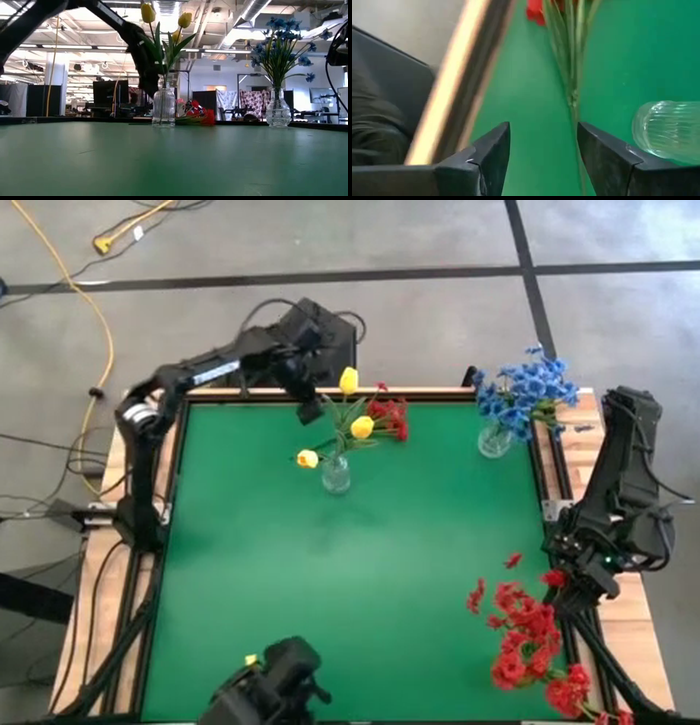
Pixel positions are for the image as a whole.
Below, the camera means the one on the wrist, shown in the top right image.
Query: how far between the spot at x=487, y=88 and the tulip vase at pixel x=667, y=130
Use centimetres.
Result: approx. 21.5 cm
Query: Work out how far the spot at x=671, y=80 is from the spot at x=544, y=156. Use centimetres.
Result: approx. 19.4 cm
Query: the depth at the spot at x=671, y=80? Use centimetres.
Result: approx. 22.9 cm
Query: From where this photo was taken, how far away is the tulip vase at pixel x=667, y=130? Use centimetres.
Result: approx. 20.0 cm
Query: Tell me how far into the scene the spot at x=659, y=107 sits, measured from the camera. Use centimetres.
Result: approx. 21.5 cm
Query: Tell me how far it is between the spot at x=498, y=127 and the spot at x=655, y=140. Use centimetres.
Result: approx. 20.5 cm
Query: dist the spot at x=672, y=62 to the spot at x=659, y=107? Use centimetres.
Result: approx. 6.8 cm
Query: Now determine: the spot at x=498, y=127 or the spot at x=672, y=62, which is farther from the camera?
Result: the spot at x=672, y=62
